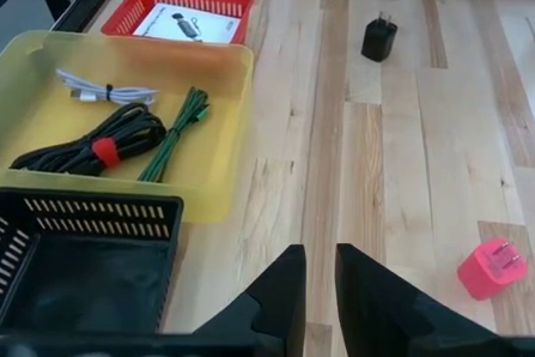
Operator: Give me a length estimate for the small pink plastic cube @ (488, 268). I need it in cm. A rough figure will do.
Robot: 5 cm, roughly.
Operator: From the small pink plastic cube @ (488, 268), how far is the wooden counter @ (443, 155) (cm)? A rough figure will do.
Robot: About 15 cm apart.
Operator: what depth is the wooden counter @ (443, 155) at
I need it in cm. A rough figure will do.
Robot: Approximately 41 cm.
Operator: Distance of the small pink plastic cube @ (488, 268) from the lens (cm)? A rough figure will do.
Robot: Close to 30 cm.
